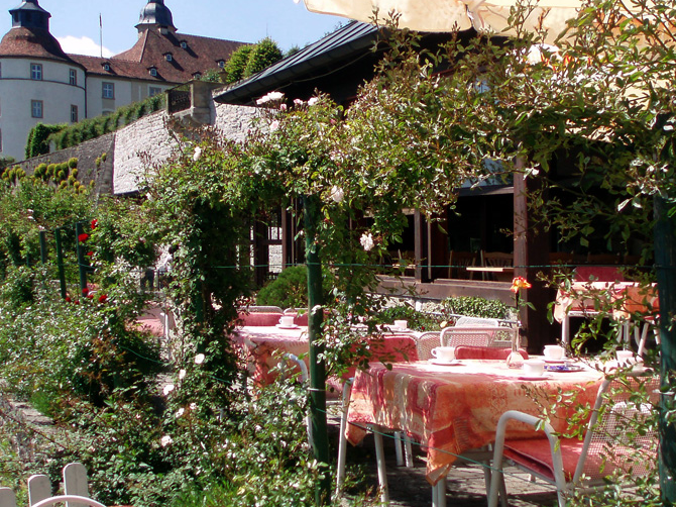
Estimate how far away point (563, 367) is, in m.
3.898
